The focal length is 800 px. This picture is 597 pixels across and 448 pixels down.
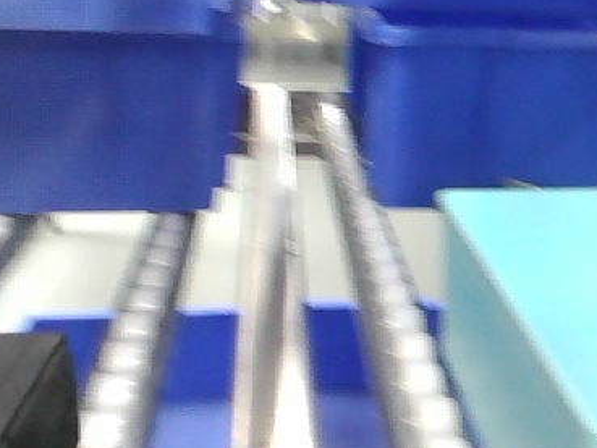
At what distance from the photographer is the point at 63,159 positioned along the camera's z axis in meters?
0.669

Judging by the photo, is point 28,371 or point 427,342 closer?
point 28,371

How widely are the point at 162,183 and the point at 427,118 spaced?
0.238 m

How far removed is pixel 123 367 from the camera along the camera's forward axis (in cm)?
48.9

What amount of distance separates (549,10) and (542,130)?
11.1 centimetres

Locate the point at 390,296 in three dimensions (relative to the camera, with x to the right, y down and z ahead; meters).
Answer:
(0.061, 0.048, 0.529)

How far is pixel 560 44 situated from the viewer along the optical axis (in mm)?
663

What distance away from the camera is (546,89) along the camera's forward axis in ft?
2.242

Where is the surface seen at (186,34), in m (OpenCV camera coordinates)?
(-0.079, -0.134, 0.563)

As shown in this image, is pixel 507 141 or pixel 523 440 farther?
pixel 507 141

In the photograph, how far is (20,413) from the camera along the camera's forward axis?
0.337ft

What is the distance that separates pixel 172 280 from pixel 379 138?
23.8 cm

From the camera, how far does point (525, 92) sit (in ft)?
2.245

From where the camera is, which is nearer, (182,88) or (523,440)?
(523,440)

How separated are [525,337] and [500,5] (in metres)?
0.443

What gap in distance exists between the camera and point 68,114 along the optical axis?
0.642 meters

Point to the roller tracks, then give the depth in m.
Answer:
[397, 333], 0.491 m

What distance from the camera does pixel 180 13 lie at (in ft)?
1.801
